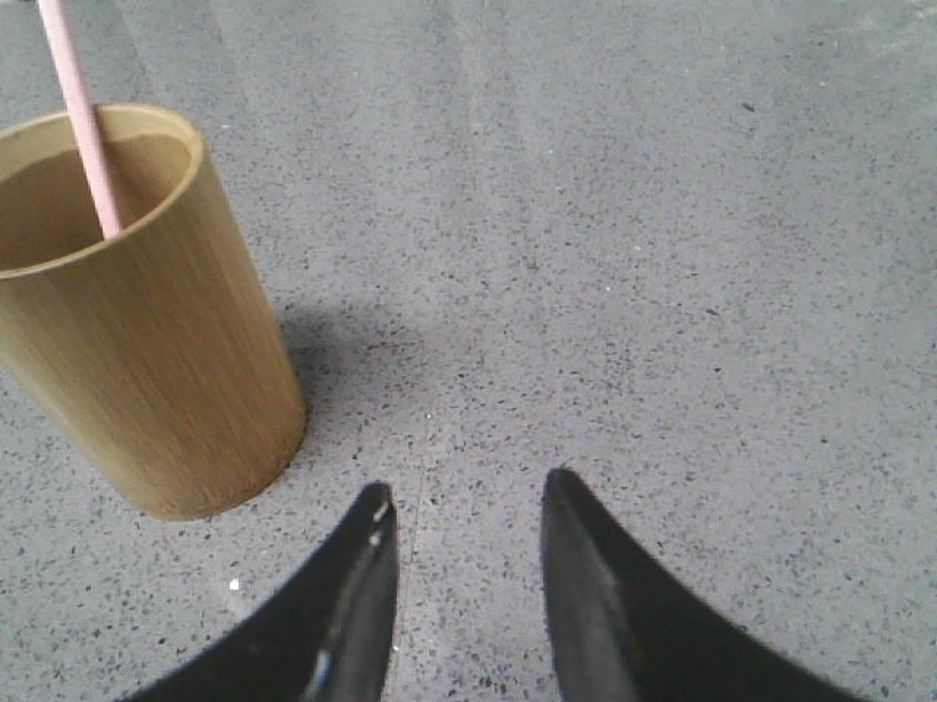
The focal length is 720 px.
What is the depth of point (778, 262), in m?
0.343
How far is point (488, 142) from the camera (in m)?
0.427
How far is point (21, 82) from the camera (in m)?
0.516
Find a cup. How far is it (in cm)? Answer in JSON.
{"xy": [141, 335], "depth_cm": 20.4}
